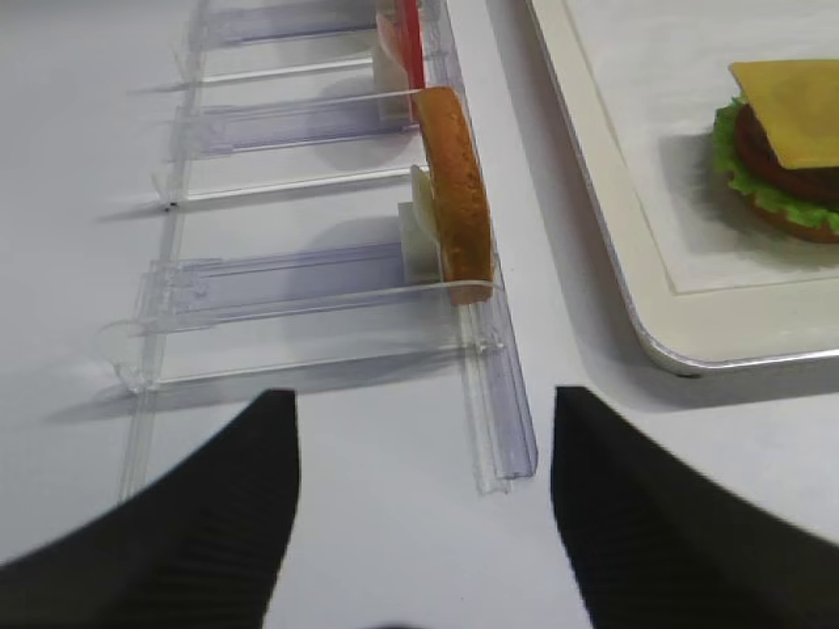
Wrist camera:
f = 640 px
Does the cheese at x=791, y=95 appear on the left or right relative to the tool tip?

Right.

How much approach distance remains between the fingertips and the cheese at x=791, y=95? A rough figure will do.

0.24 meters from the fingertips.

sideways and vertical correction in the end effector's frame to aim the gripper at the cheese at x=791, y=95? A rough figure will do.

It's 0.19 meters right and 0.04 meters up.

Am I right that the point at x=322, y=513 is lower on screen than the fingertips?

Yes.

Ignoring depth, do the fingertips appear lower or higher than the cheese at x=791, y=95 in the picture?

The fingertips are lower in the picture.

